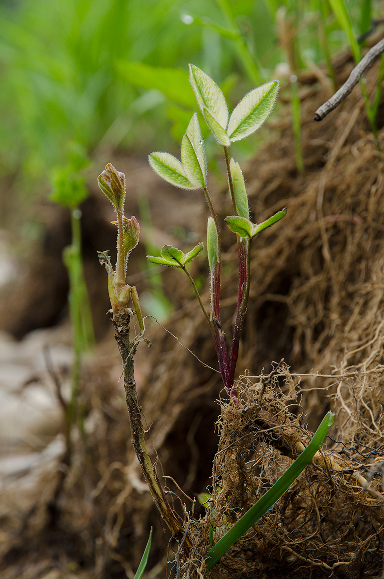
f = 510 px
the plant stem near (241, 282) z distance from camera: 15.1 centimetres.
range to the green grass blade near (270, 494): 14.3 centimetres.
the dry plant stalk near (130, 345) depth from viewpoint: 14.5 centimetres.
the dead woody stem near (138, 423) depth estimate: 14.9 centimetres.
the dry plant stalk near (130, 345)–the young clover seedling near (237, 189) distance: 5.5 centimetres.
the spot at pixel (279, 445) camera distance: 15.2 centimetres.
the young clover seedling depth (from camera): 14.9 centimetres.
viewer distance to the small green leaflet near (194, 153): 14.4 centimetres.
